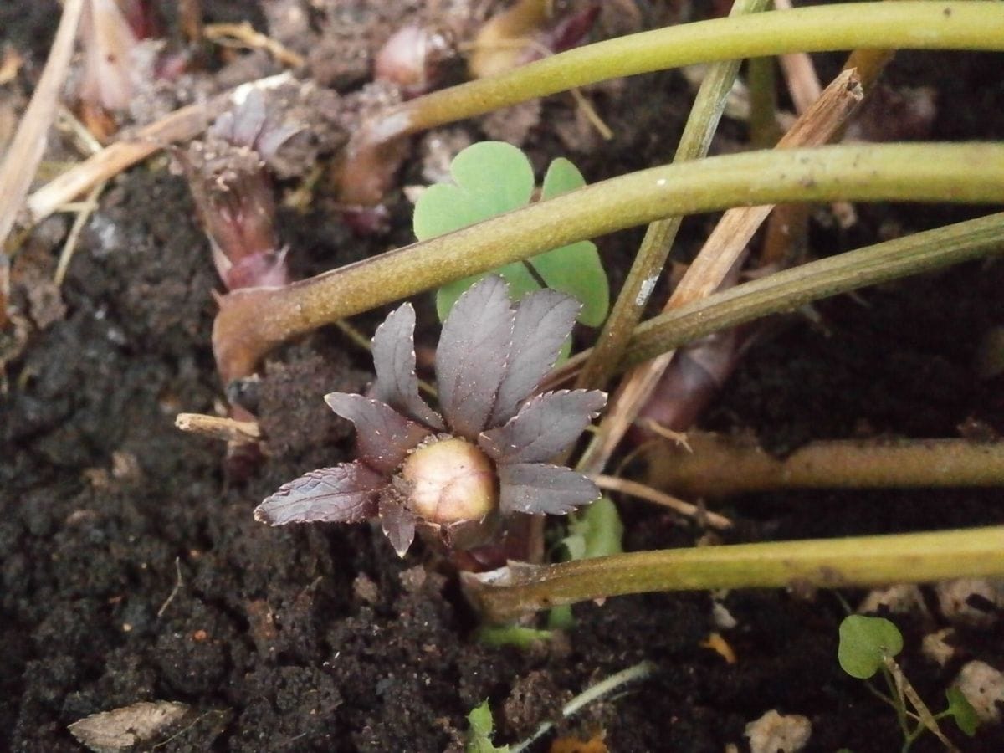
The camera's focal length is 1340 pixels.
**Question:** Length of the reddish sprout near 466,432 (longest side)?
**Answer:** about 4.0 centimeters

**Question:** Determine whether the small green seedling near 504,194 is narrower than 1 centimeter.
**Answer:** no

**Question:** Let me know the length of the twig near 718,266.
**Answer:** about 6.0 centimeters

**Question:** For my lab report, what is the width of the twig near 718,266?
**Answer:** about 0.4 centimeters

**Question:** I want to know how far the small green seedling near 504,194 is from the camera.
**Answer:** about 16.1 centimeters

